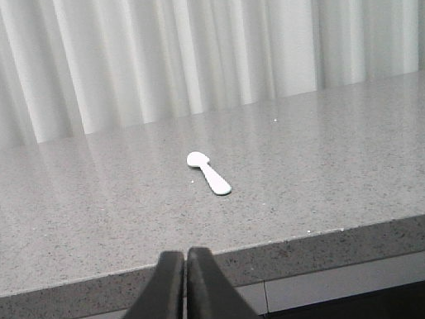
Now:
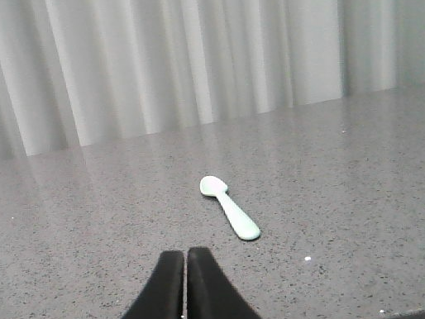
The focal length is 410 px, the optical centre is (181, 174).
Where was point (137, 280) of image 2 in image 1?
[135, 223]
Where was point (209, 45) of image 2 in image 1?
[199, 44]
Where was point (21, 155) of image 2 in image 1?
[32, 142]
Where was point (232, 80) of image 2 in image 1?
[220, 75]
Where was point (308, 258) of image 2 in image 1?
[264, 204]
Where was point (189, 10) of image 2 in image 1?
[181, 13]
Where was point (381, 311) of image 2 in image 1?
[308, 231]
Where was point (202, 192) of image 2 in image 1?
[189, 164]
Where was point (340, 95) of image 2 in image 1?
[315, 88]
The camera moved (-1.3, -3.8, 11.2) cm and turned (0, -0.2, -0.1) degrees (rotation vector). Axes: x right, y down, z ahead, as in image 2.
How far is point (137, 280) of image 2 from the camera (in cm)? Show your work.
Match in image 1: (135, 223)
Lens distortion: small
Without the rotation = (135, 223) rotated by (0, 0.2, 0.1) degrees = (136, 223)
Parallax in y = 223 - 280 = -57 px
Pixels from centre = 223 - 174 = 49 px
Depth = (focal length * move down - pixels from centre * move ahead) / parallax = (410 * (-3.8) - 49 * 11.2) / (-57) = (-1558 - 548.8) / (-57) = -2106.8 / (-57) = 37.0 cm
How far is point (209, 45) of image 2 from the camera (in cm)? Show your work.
Match in image 1: (199, 44)
Lens distortion: small
Without the rotation = (199, 44) rotated by (0, 0.2, 0.1) degrees = (201, 44)
Parallax in x = 201 - 209 = -8 px, too small to triangulate
Estimated depth ≈ 85.8 cm
